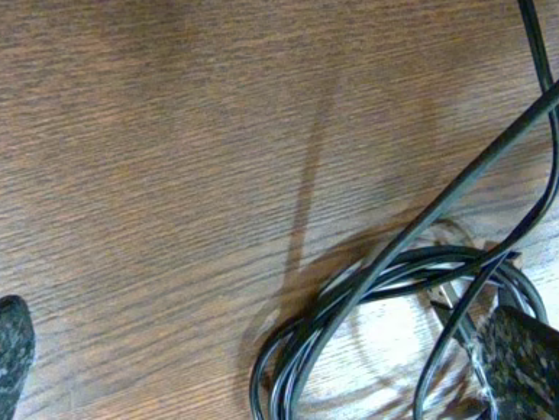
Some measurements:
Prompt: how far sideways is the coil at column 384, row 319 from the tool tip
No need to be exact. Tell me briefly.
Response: Looks like 5 cm right.

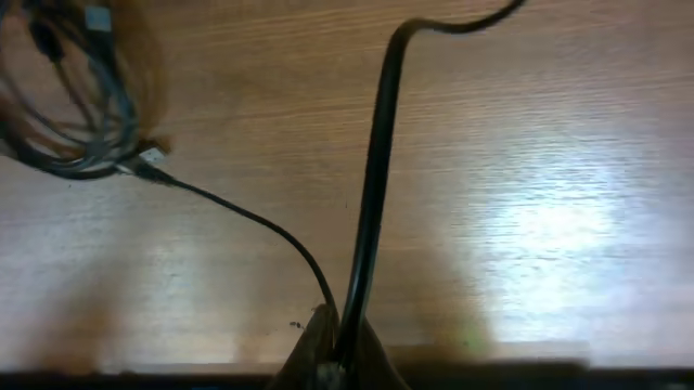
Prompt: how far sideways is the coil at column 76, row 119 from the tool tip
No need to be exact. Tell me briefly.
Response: Looks like 19 cm left.

